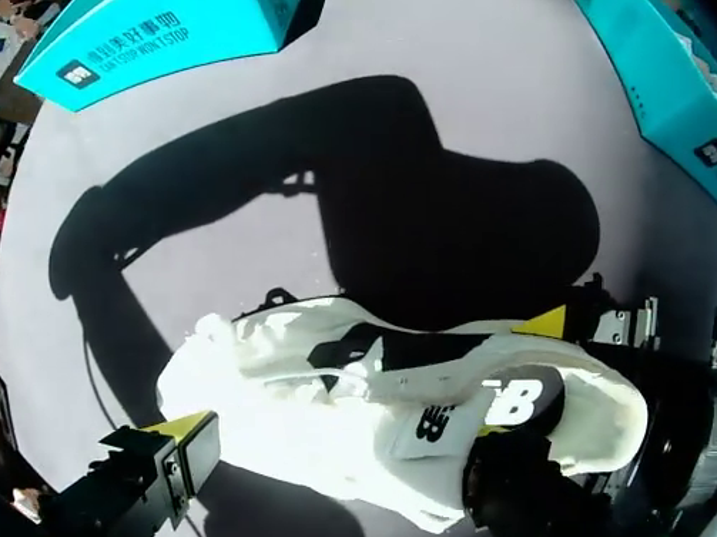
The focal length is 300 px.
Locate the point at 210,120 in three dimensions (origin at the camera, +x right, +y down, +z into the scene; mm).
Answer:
(-132, -143, 232)

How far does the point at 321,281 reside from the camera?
21.0 centimetres

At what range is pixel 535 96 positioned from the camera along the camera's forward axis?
21.7 centimetres

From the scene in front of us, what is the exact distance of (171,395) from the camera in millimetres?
149

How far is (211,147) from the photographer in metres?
0.229

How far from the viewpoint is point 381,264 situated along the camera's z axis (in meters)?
0.209

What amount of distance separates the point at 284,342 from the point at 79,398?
310mm

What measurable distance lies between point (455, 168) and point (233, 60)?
0.245 m

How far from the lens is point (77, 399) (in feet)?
0.700

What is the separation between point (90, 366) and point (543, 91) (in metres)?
0.547

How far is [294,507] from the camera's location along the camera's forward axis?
0.191 meters

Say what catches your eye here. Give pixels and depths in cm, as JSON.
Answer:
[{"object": "shoe", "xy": [344, 381], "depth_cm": 13.3}]

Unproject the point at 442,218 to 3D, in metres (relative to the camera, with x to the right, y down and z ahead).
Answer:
(0.061, -0.036, 0.210)

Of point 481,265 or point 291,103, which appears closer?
point 481,265

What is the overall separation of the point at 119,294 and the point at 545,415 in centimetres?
36.8

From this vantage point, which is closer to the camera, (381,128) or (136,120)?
(381,128)

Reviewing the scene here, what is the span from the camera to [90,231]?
0.232 meters
